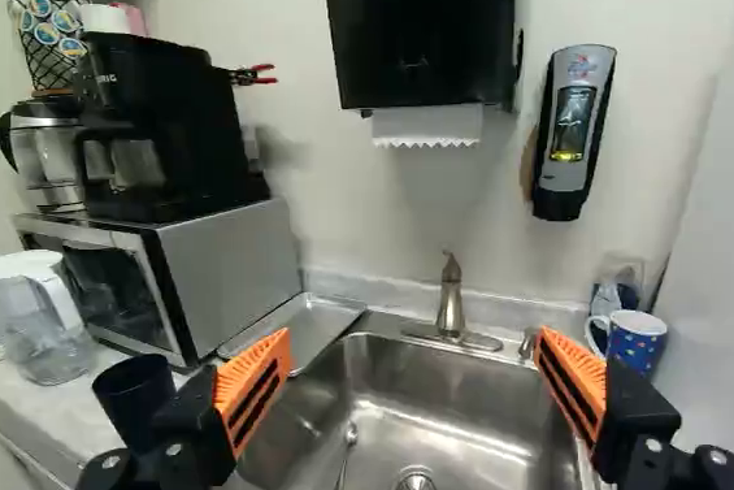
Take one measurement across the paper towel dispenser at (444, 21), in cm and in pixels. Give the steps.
True span ≈ 28.9 cm
Edge pixels: (330, 25), (514, 20)
Apparent span = √((514 - 330)² + (25 - 20)²) = 184 px
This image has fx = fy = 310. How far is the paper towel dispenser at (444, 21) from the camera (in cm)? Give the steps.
Distance from the camera = focal length × true span / apparent span = 310 × 28.9 / 184 = 48.7 cm
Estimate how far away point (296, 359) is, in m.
0.710
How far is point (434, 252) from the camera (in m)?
0.838
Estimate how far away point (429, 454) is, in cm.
72.4
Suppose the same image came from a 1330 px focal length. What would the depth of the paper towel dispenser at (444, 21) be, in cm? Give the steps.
Distance from the camera = focal length × true span / apparent span = 1330 × 28.9 / 184 = 208.9 cm
